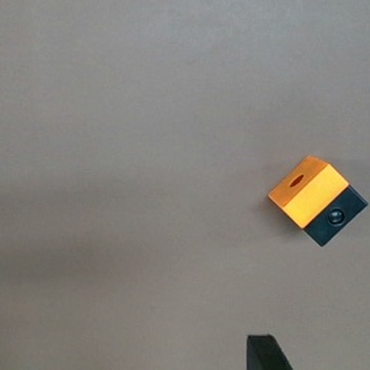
Looking through the camera, pixel (144, 190) is about 66 cm away.
From the lens, the block @ (314, 198) is about 60 cm away.
Pixel (350, 352) appears at a camera distance of 72 cm.
From the lens, pixel (91, 317) is about 69 cm away.
